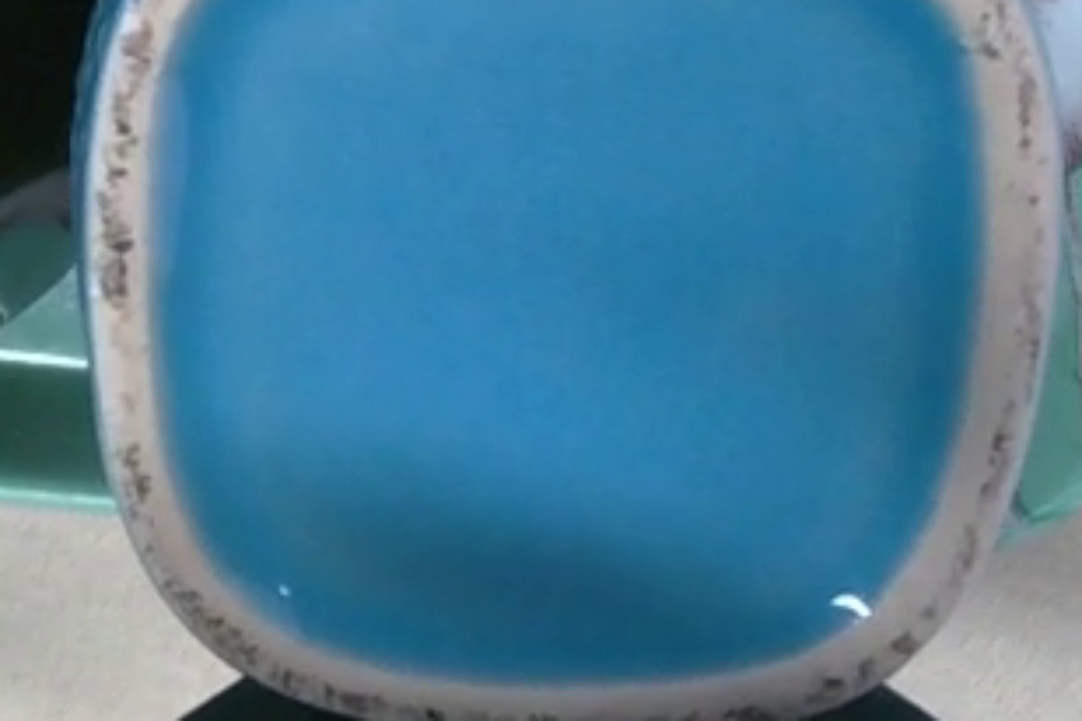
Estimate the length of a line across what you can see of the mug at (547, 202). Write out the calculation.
True size ~ 5.1 cm
Edges: (81, 230), (1060, 172)
Size in pixels = sqrt((1060 - 81)**2 + (230 - 172)**2) = 981 px
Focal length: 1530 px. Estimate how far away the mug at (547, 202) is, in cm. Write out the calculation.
Depth = focal length * true size / size in pixels = 1530 * 5.1 / 981 = 8.0 cm
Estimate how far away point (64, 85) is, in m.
0.123
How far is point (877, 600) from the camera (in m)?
0.084
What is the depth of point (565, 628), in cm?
8.4
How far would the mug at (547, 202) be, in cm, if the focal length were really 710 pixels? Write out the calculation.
Depth = focal length * true size / size in pixels = 710 * 5.1 / 981 = 3.7 cm
